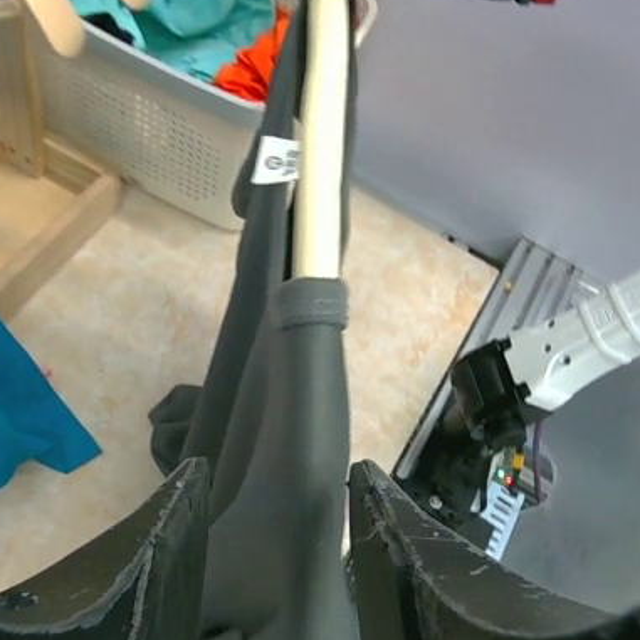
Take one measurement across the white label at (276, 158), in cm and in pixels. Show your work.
Physical size ≈ 1.7 cm
Endpoints: (274, 182), (278, 138)
Apparent size = √((278 − 274)² + (182 − 138)²) = 44 px
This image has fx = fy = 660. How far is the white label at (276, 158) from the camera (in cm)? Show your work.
Depth = focal length × physical size / apparent size = 660 × 1.7 / 44 = 25.5 cm
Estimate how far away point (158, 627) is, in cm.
8.7
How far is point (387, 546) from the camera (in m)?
0.097
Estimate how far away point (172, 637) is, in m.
0.098
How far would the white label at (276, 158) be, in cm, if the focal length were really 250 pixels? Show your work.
Depth = focal length × physical size / apparent size = 250 × 1.7 / 44 = 9.7 cm
